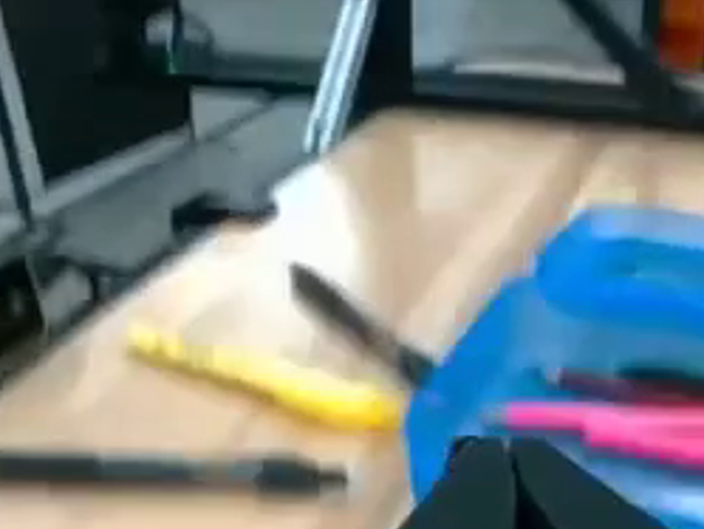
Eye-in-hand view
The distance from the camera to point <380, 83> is 74.2 cm.
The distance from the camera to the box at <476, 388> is 35.0 cm.
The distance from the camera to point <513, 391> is 36.8 cm.
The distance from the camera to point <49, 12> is 281.1 cm.
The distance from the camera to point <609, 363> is 37.7 cm.
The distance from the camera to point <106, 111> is 310.2 cm.
